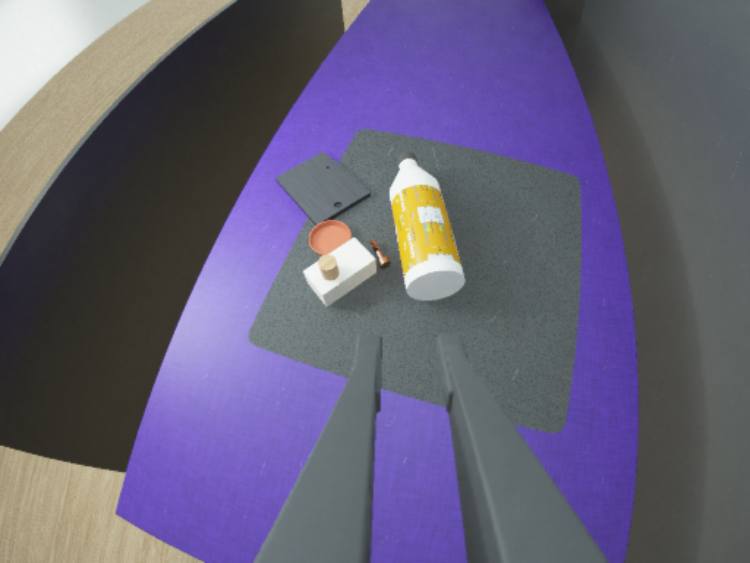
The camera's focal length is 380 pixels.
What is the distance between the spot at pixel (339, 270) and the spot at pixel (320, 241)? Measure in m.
Roughly 0.081m
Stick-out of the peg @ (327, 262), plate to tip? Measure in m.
Roughly 0.025m
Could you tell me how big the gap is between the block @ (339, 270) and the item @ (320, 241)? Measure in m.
Roughly 0.007m
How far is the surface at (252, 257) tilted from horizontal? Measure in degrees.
Roughly 0 degrees
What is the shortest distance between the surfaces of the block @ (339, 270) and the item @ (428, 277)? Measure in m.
Roughly 0.030m
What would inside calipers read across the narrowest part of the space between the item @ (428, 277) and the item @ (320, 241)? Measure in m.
Roughly 0.061m
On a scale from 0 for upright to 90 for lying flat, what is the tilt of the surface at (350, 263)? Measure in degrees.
Roughly 89 degrees
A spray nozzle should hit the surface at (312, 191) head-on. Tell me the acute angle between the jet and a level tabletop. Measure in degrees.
Roughly 90 degrees
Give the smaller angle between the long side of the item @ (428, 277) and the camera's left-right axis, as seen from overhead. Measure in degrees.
Roughly 84 degrees
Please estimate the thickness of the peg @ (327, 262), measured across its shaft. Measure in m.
Roughly 0.021m
